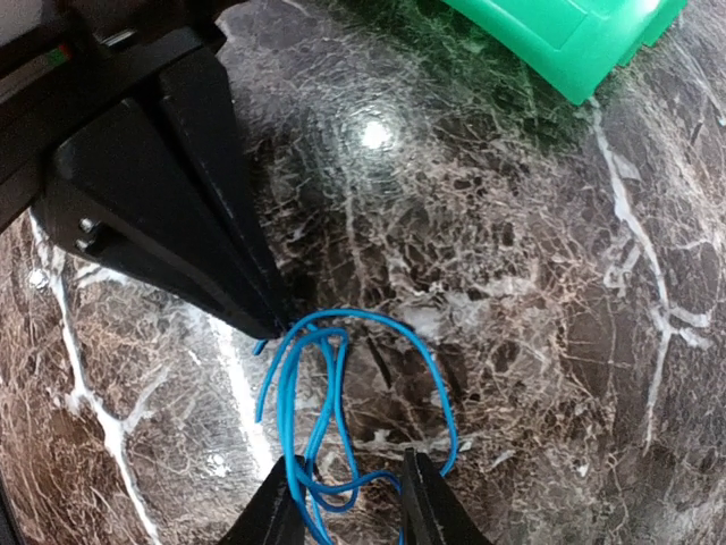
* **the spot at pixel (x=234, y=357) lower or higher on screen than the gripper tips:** Higher.
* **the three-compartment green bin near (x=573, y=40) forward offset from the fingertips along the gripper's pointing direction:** 5 centimeters.
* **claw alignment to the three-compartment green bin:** 6 centimeters to the right, 11 centimeters up.
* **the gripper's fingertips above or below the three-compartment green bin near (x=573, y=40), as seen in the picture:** Below.
